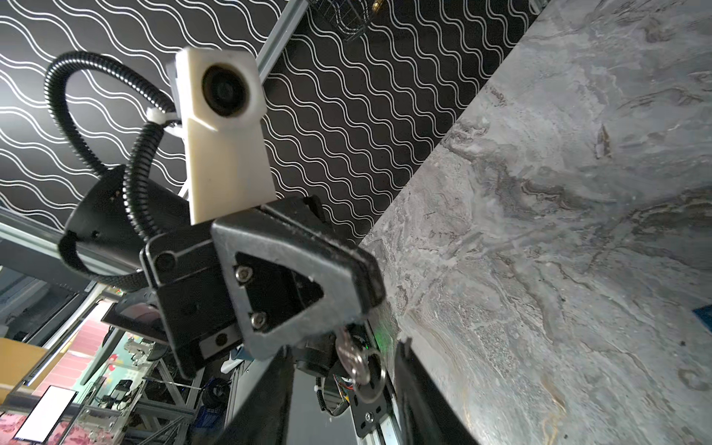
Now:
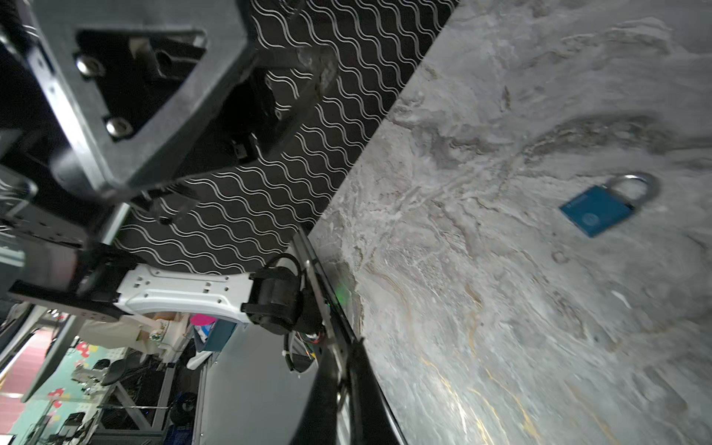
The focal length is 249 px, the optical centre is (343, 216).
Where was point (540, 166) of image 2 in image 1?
[658, 242]
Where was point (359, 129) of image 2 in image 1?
[409, 151]
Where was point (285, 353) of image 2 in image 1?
[317, 388]
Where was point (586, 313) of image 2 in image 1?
out of view
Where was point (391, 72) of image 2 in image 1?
[450, 92]
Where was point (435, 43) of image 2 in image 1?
[504, 62]
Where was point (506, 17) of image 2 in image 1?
[604, 39]
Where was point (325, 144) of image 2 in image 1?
[371, 165]
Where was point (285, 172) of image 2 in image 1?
[328, 191]
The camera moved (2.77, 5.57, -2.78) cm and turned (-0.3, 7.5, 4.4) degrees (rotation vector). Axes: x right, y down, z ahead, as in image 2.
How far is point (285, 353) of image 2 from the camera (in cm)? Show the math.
Same point in image 1: (317, 388)
Lens distortion: small, but non-square pixels can throw off triangulation
Depth ≈ 48.7 cm
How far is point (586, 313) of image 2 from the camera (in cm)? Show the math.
Same point in image 1: out of view, so can't triangulate
Depth ≈ 21.5 cm
